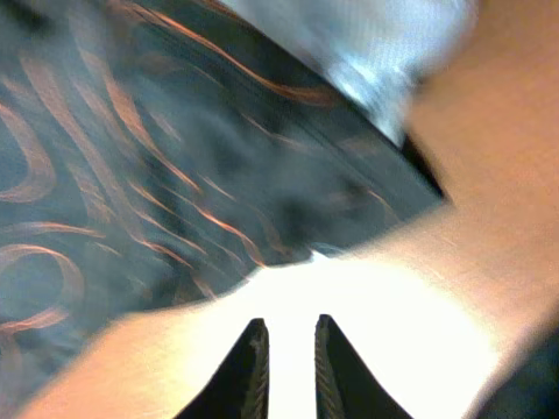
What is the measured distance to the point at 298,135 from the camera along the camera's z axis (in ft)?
0.557

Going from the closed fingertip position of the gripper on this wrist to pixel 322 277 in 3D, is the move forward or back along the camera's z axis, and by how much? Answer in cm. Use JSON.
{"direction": "forward", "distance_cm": 9.4}

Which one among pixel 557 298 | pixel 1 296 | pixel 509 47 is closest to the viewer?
pixel 509 47

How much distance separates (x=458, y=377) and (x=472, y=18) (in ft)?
0.566

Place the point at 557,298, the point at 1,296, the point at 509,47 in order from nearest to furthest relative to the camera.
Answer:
1. the point at 509,47
2. the point at 557,298
3. the point at 1,296

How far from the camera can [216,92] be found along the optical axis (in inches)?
6.65

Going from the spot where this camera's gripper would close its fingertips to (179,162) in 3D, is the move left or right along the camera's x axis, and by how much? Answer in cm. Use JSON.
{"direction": "left", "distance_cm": 4.9}

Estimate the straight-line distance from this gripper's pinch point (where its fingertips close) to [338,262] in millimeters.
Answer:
95

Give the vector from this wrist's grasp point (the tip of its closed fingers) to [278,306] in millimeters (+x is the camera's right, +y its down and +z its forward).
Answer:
(-2, 16, 101)

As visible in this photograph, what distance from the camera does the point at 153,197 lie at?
0.188 meters

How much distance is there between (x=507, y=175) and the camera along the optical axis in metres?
0.163

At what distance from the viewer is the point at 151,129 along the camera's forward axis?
0.178 meters

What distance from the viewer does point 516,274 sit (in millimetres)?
176

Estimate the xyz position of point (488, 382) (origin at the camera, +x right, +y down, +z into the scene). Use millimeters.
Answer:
(109, 90, 193)

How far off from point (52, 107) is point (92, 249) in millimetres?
73

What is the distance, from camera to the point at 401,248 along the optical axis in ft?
0.588

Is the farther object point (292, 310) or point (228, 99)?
point (292, 310)

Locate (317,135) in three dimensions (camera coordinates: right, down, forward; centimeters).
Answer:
(1.7, -3.3, 16.9)

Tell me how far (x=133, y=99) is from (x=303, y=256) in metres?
0.109

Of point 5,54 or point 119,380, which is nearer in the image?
point 5,54

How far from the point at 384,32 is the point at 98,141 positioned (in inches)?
5.49

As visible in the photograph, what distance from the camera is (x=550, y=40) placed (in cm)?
14.7

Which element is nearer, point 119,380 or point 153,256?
point 153,256

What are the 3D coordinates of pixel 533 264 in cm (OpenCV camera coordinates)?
(12.0, 2.6, 17.3)

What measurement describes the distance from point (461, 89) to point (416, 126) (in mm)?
23

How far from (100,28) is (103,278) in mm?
124

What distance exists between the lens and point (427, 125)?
0.531 feet
